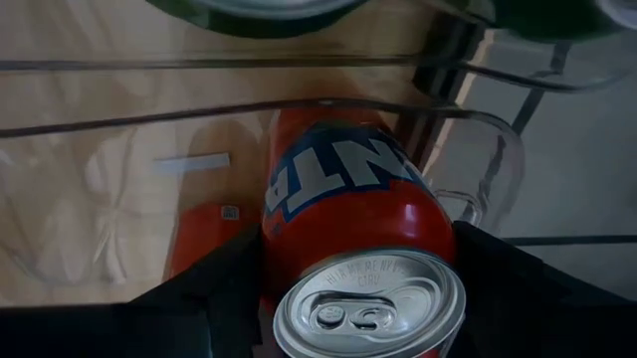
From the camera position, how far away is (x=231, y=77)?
17.1cm

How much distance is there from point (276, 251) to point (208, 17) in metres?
0.12

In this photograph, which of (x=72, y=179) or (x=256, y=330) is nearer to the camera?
(x=256, y=330)

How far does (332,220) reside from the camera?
7.8 centimetres

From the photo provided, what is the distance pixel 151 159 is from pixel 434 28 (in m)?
0.18

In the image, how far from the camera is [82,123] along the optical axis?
0.17 m

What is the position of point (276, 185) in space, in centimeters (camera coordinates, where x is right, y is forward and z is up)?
(-1.4, 10.0, -0.1)

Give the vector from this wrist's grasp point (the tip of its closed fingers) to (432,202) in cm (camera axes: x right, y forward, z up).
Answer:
(1.9, -2.2, 1.3)

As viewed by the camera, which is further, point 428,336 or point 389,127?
point 389,127

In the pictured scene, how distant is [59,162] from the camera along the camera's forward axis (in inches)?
6.90

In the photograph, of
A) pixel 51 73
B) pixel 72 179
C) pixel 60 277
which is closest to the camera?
pixel 51 73

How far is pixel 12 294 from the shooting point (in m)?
0.22

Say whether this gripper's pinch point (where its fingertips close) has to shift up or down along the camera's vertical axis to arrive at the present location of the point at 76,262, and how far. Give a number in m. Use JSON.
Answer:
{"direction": "down", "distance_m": 0.036}

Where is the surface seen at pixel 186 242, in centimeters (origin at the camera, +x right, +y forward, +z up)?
(-7.8, 18.5, -3.5)

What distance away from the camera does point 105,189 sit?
0.19 m

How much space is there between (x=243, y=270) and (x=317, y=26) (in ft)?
0.44

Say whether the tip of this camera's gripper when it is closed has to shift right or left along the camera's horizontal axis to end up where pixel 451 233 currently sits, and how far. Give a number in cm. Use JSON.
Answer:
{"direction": "right", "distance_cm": 2.4}

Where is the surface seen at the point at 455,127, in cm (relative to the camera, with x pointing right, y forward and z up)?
(8.4, 20.4, 3.4)

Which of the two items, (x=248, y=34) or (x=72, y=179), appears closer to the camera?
(x=248, y=34)

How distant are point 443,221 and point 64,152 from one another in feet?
0.64

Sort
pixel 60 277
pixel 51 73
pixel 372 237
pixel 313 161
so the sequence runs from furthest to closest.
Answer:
pixel 60 277 → pixel 51 73 → pixel 313 161 → pixel 372 237

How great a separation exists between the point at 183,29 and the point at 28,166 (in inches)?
4.50

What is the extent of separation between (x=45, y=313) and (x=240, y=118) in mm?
158

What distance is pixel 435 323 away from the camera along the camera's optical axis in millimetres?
89

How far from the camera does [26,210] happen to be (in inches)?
7.37

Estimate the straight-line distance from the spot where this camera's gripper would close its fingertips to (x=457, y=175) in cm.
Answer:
14.5

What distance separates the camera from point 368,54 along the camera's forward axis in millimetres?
180
